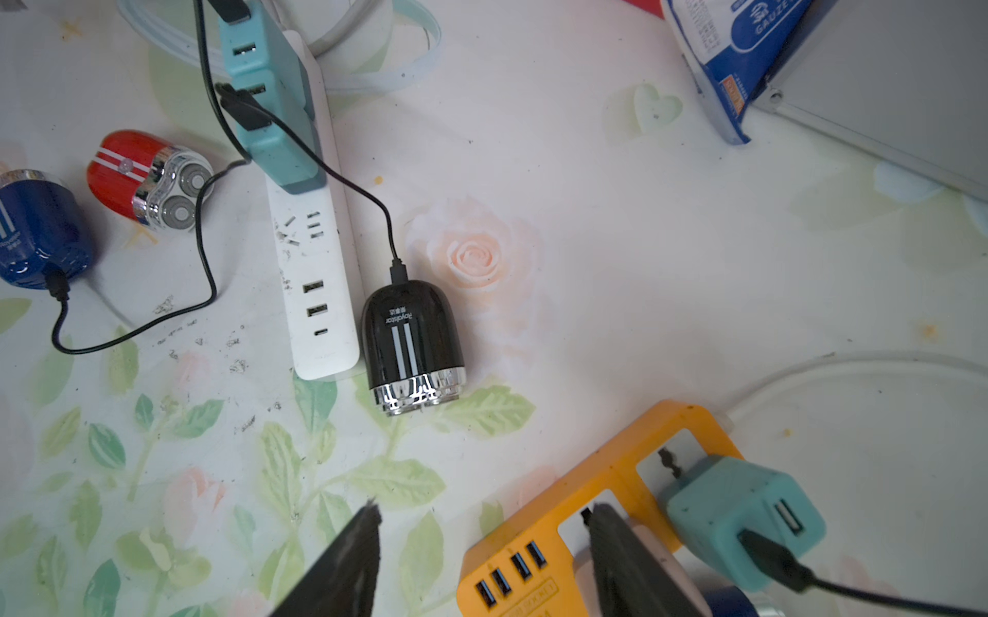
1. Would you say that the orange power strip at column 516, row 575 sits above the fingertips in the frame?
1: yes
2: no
2
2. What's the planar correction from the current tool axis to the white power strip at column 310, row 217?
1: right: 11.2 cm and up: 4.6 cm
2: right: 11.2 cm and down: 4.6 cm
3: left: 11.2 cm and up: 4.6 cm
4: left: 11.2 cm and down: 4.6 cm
3
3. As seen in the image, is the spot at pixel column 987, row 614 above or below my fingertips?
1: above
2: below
2
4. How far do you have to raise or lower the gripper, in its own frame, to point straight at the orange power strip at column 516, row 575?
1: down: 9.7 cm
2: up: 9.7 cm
1
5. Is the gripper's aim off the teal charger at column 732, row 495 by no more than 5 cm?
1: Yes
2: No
2
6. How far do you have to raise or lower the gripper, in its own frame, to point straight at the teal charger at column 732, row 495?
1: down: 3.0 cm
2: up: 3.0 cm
1
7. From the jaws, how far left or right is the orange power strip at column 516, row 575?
Right: 1.5 cm
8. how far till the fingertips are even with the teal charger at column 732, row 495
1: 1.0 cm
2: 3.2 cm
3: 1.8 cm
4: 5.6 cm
2
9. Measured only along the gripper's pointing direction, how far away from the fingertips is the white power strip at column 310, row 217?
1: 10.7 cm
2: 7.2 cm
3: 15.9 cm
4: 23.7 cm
3
